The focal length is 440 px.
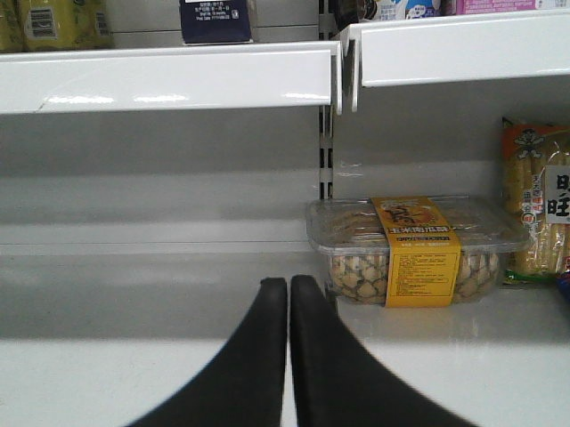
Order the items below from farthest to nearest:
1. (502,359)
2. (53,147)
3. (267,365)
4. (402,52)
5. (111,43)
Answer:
(53,147), (111,43), (502,359), (402,52), (267,365)

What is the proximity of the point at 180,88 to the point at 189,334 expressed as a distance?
334 millimetres

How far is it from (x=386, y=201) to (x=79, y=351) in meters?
0.411

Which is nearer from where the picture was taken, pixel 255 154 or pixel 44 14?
pixel 44 14

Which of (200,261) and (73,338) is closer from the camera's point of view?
(73,338)

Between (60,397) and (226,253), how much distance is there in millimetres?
288

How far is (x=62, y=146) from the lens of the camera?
621mm

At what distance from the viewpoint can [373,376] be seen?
7.1cm

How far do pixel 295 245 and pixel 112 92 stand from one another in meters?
0.431

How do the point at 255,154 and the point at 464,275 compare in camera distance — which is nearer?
the point at 464,275

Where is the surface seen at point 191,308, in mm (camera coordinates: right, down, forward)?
(-118, 134, 544)

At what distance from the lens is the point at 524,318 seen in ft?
1.608

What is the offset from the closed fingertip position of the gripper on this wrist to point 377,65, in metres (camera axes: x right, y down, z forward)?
(0.045, -0.098, 0.102)

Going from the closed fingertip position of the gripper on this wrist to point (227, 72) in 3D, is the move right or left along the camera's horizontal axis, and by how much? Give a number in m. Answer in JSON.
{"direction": "left", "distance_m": 0.034}

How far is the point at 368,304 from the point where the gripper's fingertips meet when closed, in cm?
42.0

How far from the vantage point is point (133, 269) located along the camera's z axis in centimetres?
63.5

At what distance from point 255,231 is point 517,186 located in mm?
351

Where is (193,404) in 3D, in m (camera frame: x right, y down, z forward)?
(-0.013, 0.029, 0.063)

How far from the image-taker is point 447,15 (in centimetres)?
34.5

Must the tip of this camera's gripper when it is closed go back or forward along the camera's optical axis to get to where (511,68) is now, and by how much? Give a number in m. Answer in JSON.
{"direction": "forward", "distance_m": 0.101}

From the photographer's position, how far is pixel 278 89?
0.247 metres

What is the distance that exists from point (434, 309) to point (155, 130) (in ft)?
1.389

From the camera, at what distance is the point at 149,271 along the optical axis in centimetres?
62.9

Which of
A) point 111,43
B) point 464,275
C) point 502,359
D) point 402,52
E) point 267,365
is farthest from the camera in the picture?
point 111,43

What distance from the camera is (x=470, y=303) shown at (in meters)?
0.514

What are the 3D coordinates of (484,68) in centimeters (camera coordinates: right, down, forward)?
(9.8, -6.5, 22.2)

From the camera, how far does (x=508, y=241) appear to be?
477mm
